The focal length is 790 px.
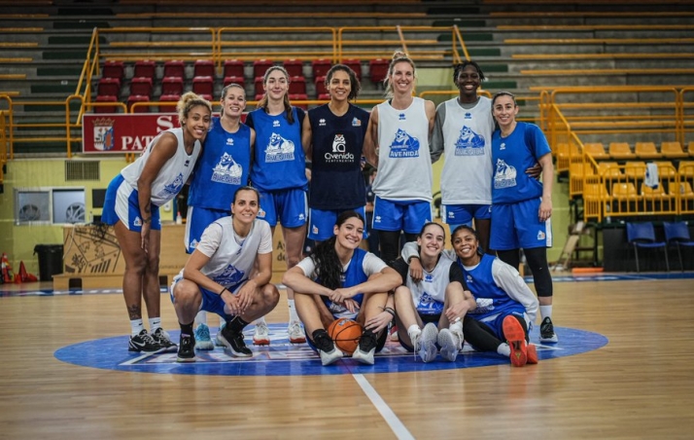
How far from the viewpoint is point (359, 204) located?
559 centimetres

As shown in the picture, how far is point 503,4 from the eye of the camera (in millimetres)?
19484

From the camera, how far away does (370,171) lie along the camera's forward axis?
12.7 m

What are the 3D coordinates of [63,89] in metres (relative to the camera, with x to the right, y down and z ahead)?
(-5.83, -2.69, 16.16)

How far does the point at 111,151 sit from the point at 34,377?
27.5 feet

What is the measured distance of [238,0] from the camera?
1912 centimetres

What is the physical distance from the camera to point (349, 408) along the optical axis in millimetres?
3453

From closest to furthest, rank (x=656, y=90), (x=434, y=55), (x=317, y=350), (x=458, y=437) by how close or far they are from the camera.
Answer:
(x=458, y=437)
(x=317, y=350)
(x=656, y=90)
(x=434, y=55)

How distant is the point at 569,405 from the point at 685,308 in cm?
451

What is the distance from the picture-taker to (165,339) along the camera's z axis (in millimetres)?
5395

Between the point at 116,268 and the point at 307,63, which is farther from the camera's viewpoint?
the point at 307,63

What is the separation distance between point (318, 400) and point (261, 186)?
231 cm

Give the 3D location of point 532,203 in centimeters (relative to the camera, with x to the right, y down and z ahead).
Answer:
(131, -11, 556)

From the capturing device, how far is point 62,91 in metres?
16.1

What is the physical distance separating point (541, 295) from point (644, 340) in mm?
749

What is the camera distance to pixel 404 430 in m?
3.04

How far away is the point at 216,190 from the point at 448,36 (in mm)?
13737

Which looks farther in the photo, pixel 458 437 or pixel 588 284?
pixel 588 284

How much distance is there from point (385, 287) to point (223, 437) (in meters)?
1.96

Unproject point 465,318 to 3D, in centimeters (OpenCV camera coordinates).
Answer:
(75, 63, 501)

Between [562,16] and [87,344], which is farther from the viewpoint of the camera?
[562,16]

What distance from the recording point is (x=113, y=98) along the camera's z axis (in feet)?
49.9

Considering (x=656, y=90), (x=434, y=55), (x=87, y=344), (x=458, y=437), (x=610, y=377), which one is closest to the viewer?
(x=458, y=437)
